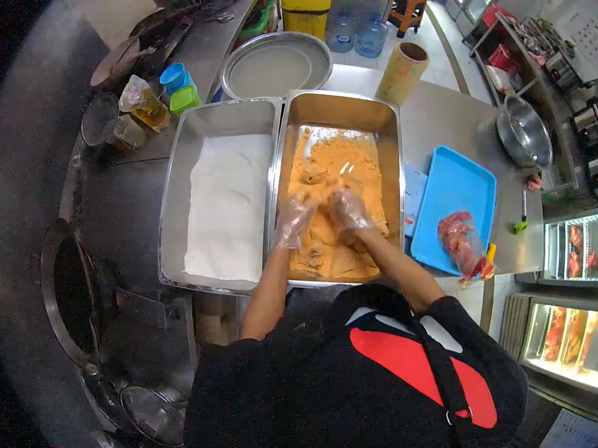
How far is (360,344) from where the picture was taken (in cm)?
24.5

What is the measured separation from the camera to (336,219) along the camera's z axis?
53.0 cm

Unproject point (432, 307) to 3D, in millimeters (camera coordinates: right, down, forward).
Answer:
(216, 140, 316)

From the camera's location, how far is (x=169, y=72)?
54.0 cm

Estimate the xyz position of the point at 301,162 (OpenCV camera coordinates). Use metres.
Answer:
(0.004, -0.184, 0.678)

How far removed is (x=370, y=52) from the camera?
57.85 inches

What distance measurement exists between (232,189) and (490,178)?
865mm

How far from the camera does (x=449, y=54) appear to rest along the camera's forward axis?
1.436 metres

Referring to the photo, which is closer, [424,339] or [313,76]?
[424,339]

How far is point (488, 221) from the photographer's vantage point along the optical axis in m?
0.599

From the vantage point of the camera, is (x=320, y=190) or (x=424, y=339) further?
(x=320, y=190)

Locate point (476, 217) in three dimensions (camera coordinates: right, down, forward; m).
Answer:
(0.597, -0.022, 0.610)

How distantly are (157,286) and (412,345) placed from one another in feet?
2.052

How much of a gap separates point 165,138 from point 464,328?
3.140 ft

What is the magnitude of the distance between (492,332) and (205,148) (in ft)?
7.158

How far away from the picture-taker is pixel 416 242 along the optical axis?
610 millimetres

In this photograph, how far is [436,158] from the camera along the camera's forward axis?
0.623 m

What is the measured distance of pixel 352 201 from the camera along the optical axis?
1.640 ft

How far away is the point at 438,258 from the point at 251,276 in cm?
55.8

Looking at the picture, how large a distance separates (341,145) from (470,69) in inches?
83.48
